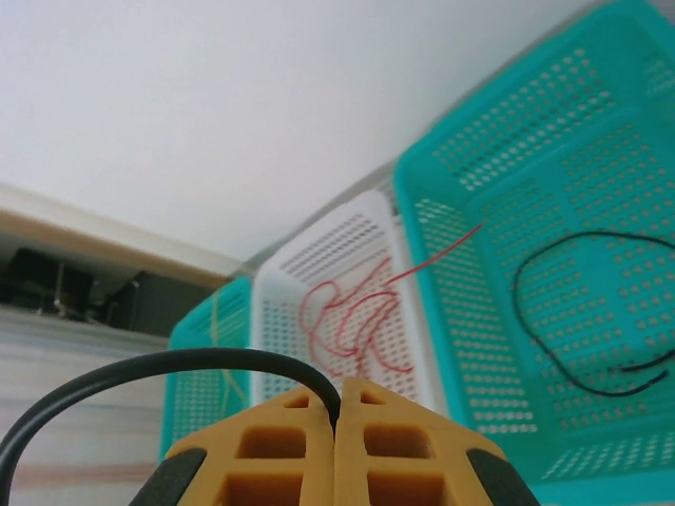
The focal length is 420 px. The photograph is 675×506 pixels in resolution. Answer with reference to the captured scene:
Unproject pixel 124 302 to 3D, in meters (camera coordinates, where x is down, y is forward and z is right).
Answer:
(0.442, 3.543, -1.800)

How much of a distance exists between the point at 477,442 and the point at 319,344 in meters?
0.559

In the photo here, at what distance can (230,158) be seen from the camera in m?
0.543

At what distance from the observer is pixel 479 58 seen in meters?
0.440

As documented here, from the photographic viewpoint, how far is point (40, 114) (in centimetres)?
46.3

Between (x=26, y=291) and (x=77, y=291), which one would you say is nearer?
(x=26, y=291)

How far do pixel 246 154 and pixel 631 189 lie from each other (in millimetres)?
427

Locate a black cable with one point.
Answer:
(138, 368)

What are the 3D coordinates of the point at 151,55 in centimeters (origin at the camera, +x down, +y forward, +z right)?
(-19.4, 40.9, -18.2)

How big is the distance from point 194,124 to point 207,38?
115mm

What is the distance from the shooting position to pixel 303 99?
46.8cm

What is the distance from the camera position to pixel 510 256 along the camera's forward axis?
0.450m

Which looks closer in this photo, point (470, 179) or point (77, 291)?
point (470, 179)

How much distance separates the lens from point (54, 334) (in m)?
0.788

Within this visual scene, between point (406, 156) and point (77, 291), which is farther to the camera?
point (77, 291)

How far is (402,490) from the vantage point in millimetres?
60

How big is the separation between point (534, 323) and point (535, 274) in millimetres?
50

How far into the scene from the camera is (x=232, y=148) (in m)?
0.528
